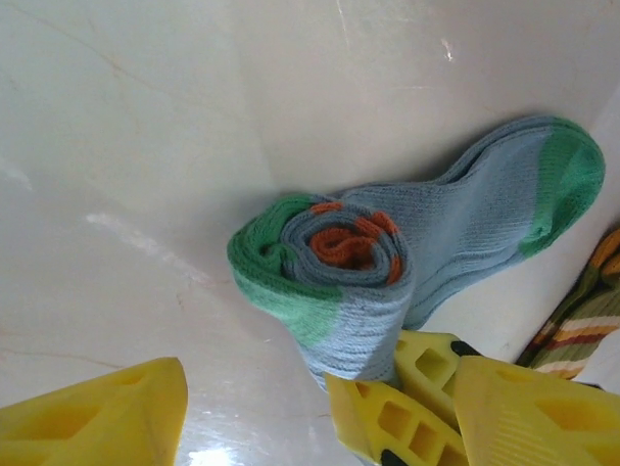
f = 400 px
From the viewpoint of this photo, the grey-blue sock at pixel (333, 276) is 11.5 cm away.
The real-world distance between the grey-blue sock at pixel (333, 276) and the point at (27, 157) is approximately 8.4 cm.
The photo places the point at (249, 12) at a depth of 10.1 cm.
